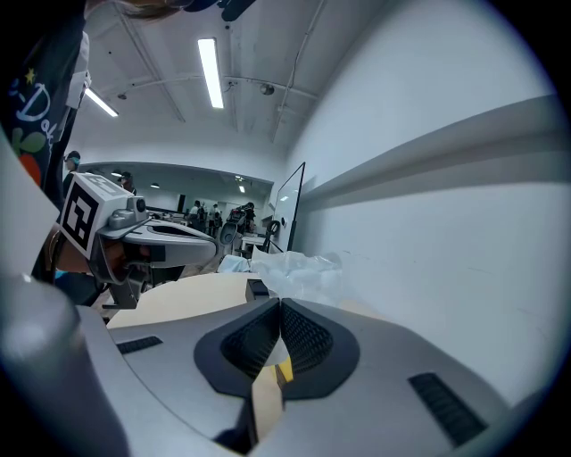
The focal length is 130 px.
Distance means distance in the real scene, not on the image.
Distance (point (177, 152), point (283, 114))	2.40 meters.
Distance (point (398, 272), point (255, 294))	0.60 meters.
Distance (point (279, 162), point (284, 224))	2.11 meters.
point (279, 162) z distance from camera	2.88 meters.
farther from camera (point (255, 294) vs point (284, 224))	Point (284, 224).
